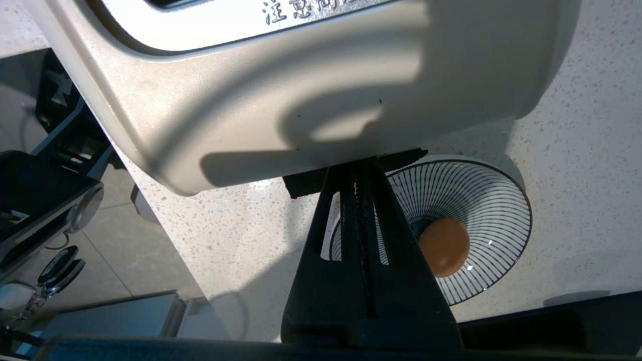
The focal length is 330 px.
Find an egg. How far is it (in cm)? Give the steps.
Pixel: (444, 239)
Opposite edges: (434, 222), (458, 269)
Span in the image = √((458 − 434)² + (269 − 222)²) = 53 px
True span ≈ 4.4 cm
Depth = focal length × true span ÷ span in the image = 330 × 4.4 ÷ 53 = 27.4 cm
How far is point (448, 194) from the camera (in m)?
0.28
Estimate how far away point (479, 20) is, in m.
0.08
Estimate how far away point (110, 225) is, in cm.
130.8
